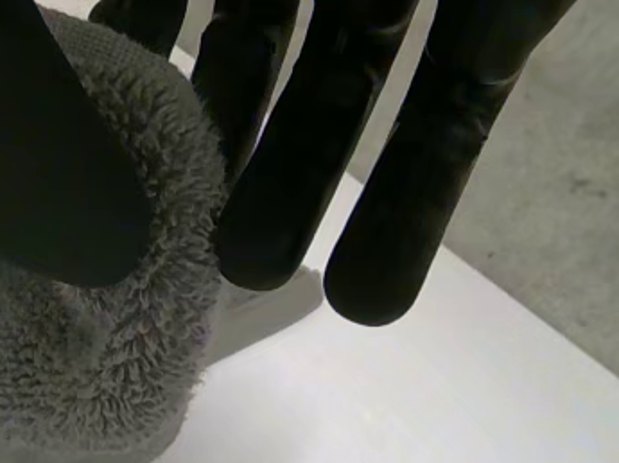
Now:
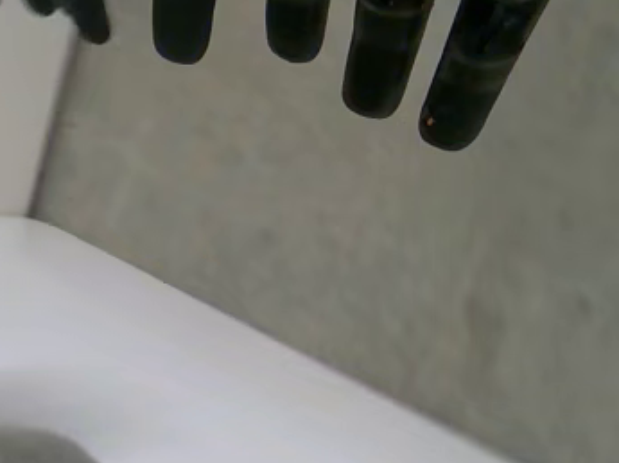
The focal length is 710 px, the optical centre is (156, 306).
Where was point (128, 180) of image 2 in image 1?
out of view
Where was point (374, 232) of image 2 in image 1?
out of view
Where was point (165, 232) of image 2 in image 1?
out of view
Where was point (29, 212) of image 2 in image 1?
out of view
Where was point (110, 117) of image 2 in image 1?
out of view
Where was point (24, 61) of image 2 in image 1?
out of view
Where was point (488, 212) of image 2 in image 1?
out of view
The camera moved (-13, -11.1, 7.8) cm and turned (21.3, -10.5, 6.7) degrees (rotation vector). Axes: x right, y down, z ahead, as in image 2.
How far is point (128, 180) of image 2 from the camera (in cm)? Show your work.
Match in image 1: out of view, so can't triangulate
Estimated depth ≈ 89.4 cm
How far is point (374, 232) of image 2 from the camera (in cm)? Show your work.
Match in image 1: out of view, so can't triangulate
Estimated depth ≈ 70.5 cm
